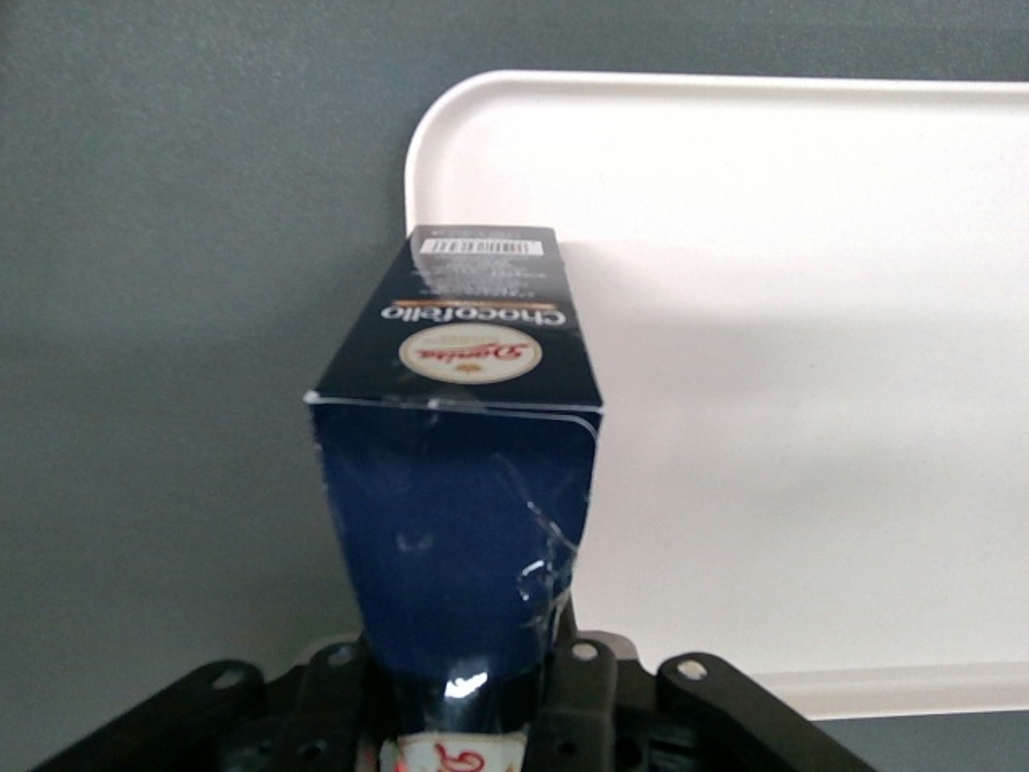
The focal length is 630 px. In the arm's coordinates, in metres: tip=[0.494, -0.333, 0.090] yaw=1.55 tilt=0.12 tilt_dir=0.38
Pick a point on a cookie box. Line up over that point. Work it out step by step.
Cookie box: pixel (459, 483)
Going straight down, the gripper lands at: (476, 467)
Offset right in the image: about 0.001 m
Offset up in the image: about 0.060 m (as if seen from straight overhead; perspective puts the point's pixel below the landing spot)
Image right, in the arm's axes = (cos(yaw), sin(yaw)) = (cos(1.55), sin(1.55)) = (0.021, 1.000)
Image up, in the arm's axes = (-sin(yaw), cos(yaw)) = (-1.000, 0.021)
Move = offset right * image right + offset up * image up = 0.001 * (0.021, 1.000) + 0.060 * (-1.000, 0.021) = (-0.060, 0.002) m
Goal = tip + move = (0.494, -0.333) + (-0.060, 0.002) = (0.434, -0.331) m
Distance to move = sqrt((-0.060)^2 + 0.002^2) = 0.060 m
Lined up already (within 0.02 m)? 0.060 >= 0.02, so no
